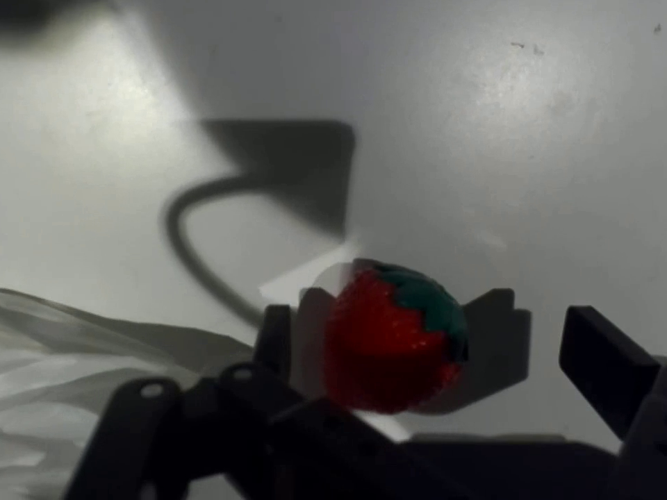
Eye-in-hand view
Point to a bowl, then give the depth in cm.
can't see any bowl
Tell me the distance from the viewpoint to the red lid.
no red lid visible
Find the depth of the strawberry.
about 14.9cm
